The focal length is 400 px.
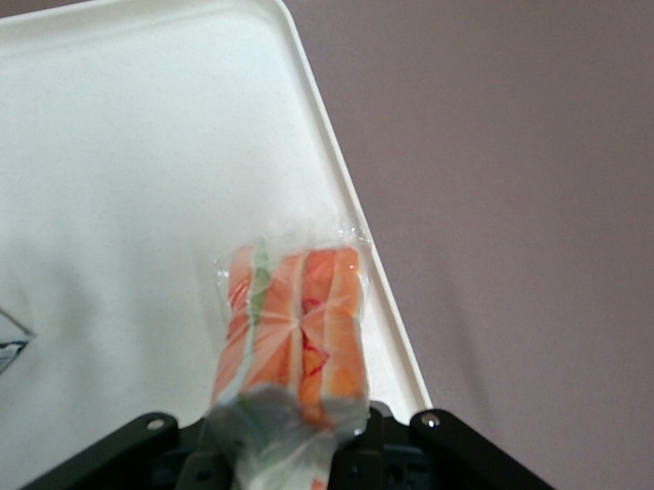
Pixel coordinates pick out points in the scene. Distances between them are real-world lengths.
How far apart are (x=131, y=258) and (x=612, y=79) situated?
30.7 centimetres

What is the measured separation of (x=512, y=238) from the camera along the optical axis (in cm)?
22.5

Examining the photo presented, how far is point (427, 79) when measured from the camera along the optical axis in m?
0.23

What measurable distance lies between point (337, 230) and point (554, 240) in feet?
0.42

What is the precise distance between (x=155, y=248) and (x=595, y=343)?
0.25 m

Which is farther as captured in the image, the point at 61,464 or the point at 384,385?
the point at 384,385

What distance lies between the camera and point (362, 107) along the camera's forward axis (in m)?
0.22

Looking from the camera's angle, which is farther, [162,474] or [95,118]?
[95,118]

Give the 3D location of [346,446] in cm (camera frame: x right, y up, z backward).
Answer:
(0.4, -5.1, -9.9)

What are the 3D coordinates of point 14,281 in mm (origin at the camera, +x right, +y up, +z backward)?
(-152, -17, -187)

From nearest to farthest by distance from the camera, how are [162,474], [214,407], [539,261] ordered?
[162,474], [214,407], [539,261]

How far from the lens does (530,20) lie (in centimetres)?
24.8

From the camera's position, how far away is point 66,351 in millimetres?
186

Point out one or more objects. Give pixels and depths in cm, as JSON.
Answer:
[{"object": "sandwich", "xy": [295, 328], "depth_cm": 11.3}, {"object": "tray", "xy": [153, 153], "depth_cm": 20.4}]

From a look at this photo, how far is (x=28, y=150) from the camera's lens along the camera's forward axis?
19.6cm

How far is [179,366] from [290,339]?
4.28 inches

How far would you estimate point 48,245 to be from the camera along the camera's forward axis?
19.1 centimetres

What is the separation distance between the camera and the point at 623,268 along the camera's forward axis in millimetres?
232
